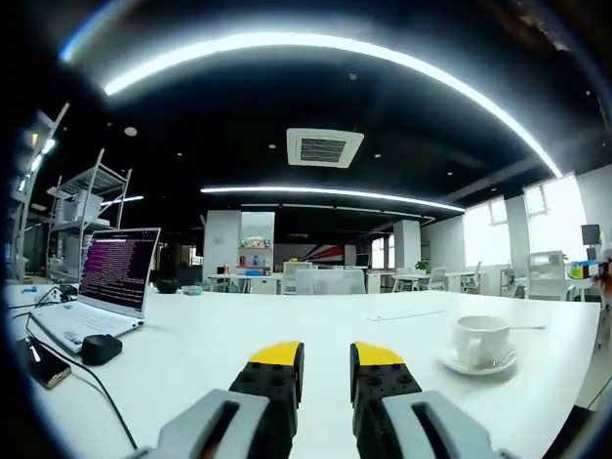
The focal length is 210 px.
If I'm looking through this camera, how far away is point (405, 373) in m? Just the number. 0.06
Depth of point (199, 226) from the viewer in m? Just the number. 5.22
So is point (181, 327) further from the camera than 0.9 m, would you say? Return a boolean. False
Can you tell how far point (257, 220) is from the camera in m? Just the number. 4.37
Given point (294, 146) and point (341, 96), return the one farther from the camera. point (294, 146)
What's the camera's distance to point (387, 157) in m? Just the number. 2.95
